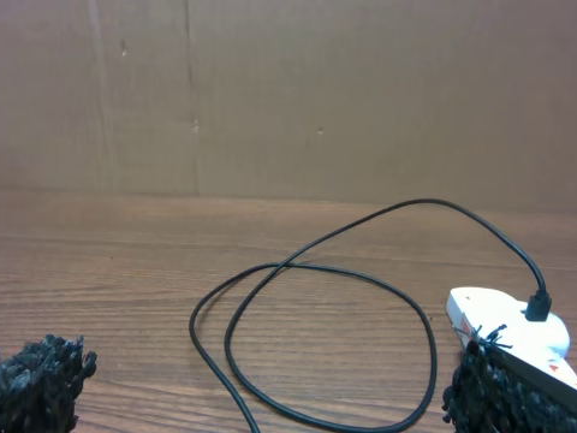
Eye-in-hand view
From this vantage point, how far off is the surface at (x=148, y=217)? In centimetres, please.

57.1 centimetres

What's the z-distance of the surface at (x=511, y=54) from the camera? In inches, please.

21.2 inches

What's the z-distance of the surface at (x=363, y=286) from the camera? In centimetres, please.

43.5 centimetres

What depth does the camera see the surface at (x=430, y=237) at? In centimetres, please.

54.0 centimetres

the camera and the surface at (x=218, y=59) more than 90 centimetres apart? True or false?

false

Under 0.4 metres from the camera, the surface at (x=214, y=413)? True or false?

true

